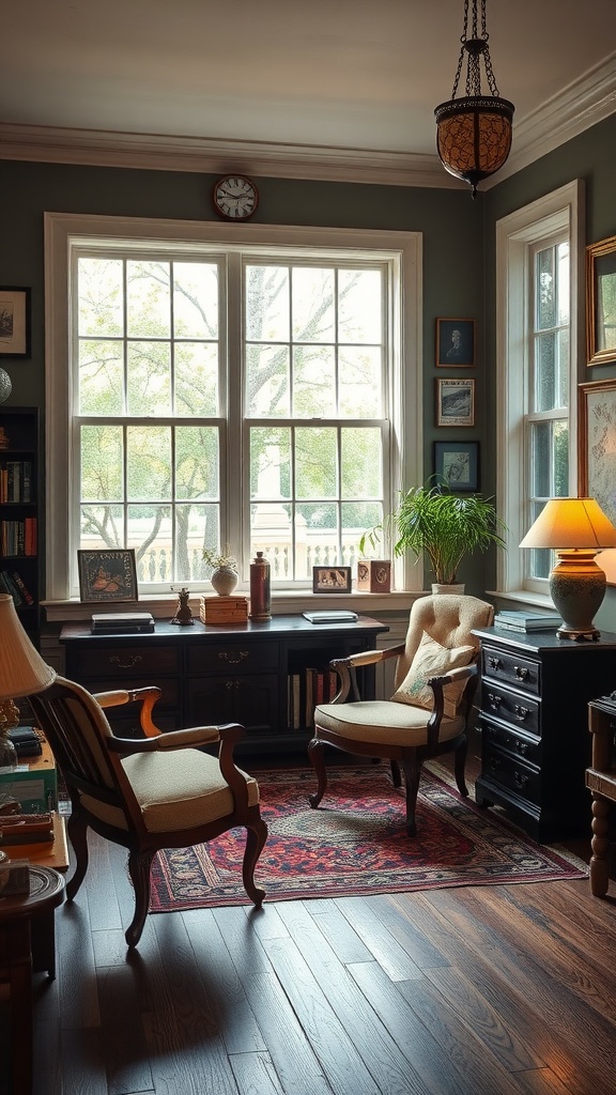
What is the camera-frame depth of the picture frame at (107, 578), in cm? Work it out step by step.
Edges: (78, 575), (137, 575)
Real size across the view ≈ 32.7 cm
Apparent size = 137 − 78 = 59 px
Focal length ≈ 1000 px
Distance from the camera = focal length × real size / apparent size = 1000 × 32.7 / 59 = 554.2 cm
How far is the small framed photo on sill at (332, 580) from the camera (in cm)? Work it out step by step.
Edges: (312, 580), (351, 580)
Real size across the view ≈ 23.0 cm
Apparent size = 351 − 312 = 39 px
Distance from the camera = focal length × real size / apparent size = 1000 × 23.0 / 39 = 589.7 cm
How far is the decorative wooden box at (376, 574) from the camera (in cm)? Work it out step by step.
Edges: (356, 576), (391, 576)
Real size across the view ≈ 20.4 cm
Apparent size = 391 − 356 = 35 px
Distance from the camera = focal length × real size / apparent size = 1000 × 20.4 / 35 = 582.9 cm
